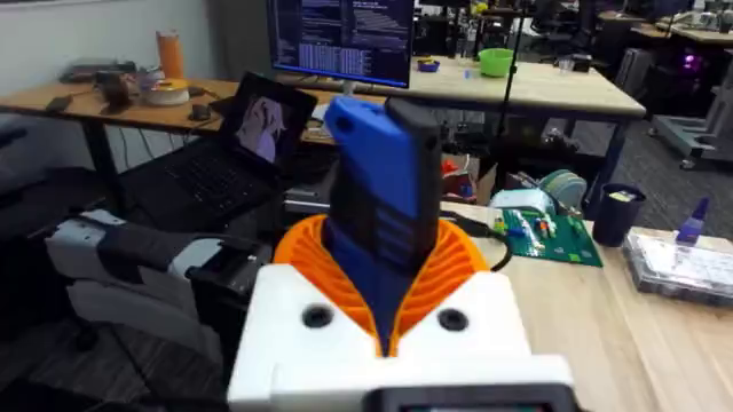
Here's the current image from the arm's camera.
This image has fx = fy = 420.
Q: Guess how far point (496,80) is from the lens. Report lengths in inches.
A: The camera is 97.4 in from point (496,80).
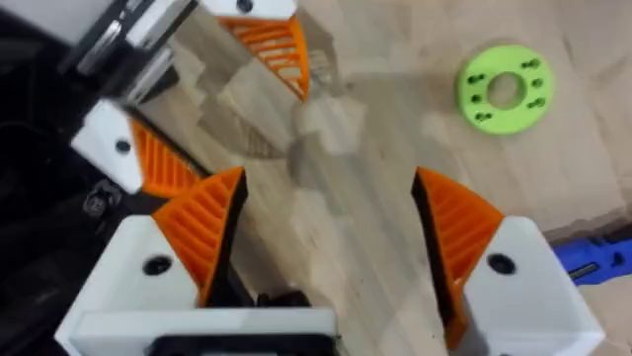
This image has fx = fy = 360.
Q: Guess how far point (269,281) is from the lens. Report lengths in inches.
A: The camera is 18.5 in from point (269,281).
